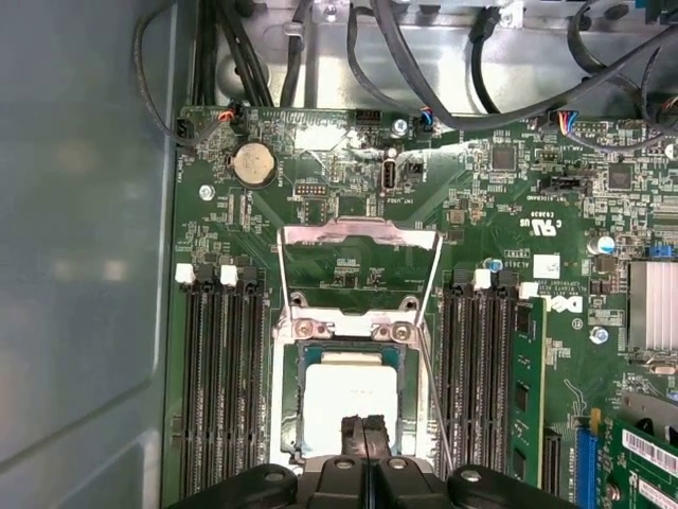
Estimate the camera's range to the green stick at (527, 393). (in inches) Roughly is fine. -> 7 in.
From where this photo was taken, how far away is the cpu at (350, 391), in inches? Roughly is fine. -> 8 in.
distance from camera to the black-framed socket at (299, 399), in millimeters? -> 203 mm.
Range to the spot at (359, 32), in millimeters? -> 223 mm.
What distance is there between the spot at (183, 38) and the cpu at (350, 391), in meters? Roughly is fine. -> 0.20 m.
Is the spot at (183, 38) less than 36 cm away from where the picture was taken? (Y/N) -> Y.
